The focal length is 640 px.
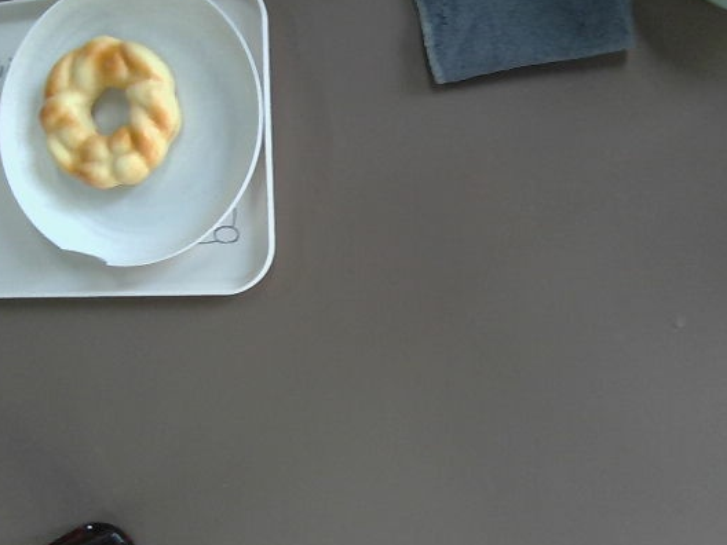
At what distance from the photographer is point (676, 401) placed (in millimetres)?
381

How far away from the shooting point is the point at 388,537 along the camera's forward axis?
421mm

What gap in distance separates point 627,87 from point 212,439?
14.17 inches

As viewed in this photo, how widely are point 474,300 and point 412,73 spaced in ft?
0.51

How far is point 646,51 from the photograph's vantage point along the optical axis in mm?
385

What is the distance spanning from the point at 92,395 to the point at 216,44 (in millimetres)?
267

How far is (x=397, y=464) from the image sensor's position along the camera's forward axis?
420 mm

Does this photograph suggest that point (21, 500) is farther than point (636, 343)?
Yes

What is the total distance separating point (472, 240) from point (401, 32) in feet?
0.48

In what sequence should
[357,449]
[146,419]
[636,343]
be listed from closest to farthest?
[636,343], [357,449], [146,419]

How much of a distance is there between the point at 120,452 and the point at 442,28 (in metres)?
0.37

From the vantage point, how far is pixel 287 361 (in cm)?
43.8

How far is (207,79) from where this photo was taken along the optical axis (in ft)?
1.46

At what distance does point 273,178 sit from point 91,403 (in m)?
0.21

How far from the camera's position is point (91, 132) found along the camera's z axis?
449mm

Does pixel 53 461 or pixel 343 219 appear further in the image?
pixel 53 461

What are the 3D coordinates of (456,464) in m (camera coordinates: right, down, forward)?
(0.060, 0.124, 0.411)

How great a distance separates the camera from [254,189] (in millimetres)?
439

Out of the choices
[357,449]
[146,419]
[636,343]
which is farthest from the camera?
[146,419]

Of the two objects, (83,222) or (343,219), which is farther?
(83,222)

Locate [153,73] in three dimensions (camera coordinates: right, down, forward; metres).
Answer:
(-0.141, -0.134, 0.430)

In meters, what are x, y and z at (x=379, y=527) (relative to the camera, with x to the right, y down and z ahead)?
(0.011, 0.169, 0.423)

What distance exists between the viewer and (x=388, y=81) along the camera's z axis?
421 mm
